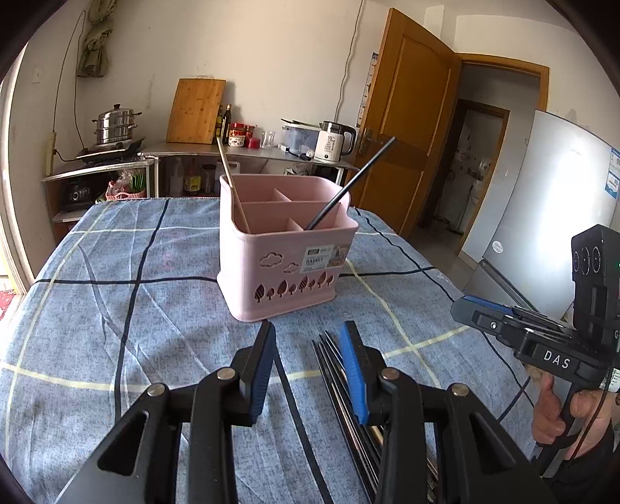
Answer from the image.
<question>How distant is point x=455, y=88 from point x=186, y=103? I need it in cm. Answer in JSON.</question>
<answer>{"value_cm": 195.2}</answer>
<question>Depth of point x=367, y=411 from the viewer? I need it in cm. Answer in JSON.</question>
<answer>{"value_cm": 6.4}</answer>
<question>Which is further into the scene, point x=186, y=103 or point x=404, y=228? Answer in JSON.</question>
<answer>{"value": "point x=404, y=228"}</answer>
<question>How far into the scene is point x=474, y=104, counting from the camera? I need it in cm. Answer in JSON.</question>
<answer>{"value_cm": 191.3}</answer>
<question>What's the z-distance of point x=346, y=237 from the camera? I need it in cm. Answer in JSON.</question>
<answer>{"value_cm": 26.9}</answer>
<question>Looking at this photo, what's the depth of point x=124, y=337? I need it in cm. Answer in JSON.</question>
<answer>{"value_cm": 19.0}</answer>
